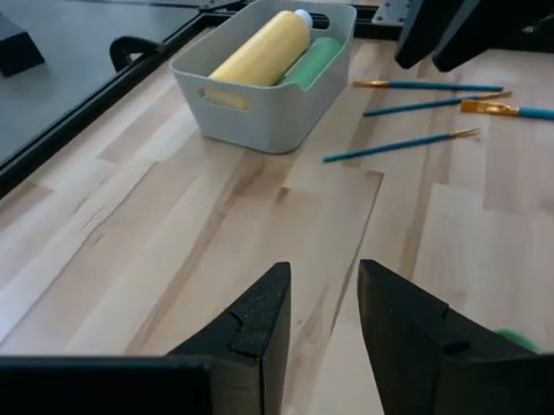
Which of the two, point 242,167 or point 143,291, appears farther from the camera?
point 242,167

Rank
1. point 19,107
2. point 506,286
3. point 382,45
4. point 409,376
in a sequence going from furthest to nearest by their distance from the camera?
1. point 19,107
2. point 382,45
3. point 506,286
4. point 409,376

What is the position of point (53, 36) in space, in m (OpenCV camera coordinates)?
(-1.840, -1.414, 3.129)

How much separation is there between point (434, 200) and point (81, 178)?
35.3 cm

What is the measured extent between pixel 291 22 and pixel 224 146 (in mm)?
152

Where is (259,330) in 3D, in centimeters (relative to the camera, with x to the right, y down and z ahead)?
(-0.3, 2.2, 6.6)

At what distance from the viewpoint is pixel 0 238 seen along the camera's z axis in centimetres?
35.1

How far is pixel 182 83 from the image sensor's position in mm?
373

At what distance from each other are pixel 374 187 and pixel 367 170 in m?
0.02

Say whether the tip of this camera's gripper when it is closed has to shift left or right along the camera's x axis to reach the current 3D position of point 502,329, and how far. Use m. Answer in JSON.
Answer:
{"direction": "right", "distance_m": 0.136}

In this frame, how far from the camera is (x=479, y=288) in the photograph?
261 mm

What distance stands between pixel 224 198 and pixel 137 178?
0.335 feet

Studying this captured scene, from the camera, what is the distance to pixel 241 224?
0.33 meters

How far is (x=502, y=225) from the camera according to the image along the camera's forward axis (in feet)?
0.97

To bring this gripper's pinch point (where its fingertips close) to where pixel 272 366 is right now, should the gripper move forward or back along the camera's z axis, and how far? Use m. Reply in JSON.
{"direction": "back", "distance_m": 0.040}

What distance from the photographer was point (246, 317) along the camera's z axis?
70 mm

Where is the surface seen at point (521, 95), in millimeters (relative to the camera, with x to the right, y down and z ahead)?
(277, -128, 412)

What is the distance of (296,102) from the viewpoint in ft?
1.13

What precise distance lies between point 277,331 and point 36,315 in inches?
11.46

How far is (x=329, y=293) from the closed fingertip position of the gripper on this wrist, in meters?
0.17

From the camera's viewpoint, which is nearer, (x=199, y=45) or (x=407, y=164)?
(x=407, y=164)

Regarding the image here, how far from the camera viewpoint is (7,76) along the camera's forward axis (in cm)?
270.4

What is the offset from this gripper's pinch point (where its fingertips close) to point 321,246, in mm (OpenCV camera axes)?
(22, 11, 194)

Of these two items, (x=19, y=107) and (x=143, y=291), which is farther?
(x=19, y=107)

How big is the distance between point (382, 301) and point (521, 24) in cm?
17.3

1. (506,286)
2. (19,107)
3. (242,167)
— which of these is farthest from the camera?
(19,107)

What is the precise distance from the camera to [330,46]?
42.9 centimetres
